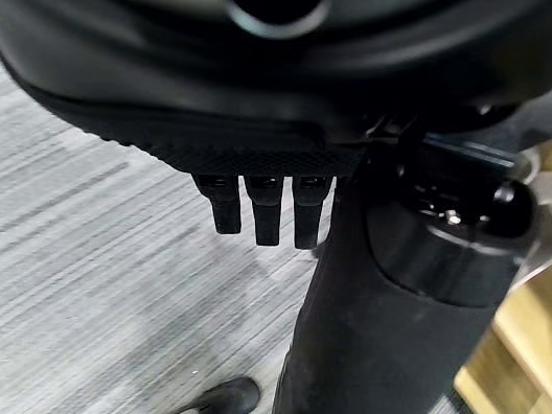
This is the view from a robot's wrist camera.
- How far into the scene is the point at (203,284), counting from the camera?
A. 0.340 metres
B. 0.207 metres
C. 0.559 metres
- C
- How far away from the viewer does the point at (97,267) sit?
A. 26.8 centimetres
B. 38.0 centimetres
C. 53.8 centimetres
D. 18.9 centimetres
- C
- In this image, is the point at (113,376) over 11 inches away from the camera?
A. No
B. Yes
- B
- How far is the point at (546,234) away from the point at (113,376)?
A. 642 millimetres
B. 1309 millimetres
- A
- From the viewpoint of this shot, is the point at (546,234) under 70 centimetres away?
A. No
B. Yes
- B
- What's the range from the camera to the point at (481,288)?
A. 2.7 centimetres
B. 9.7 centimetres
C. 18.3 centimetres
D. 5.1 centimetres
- D
